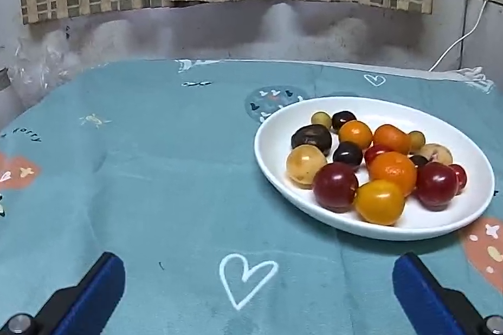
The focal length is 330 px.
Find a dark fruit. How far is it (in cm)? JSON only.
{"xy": [334, 185], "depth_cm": 26.8}
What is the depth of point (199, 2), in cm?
93.2
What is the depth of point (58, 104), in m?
0.49
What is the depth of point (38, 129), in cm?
41.0
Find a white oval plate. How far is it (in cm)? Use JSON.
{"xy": [268, 151], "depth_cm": 33.3}
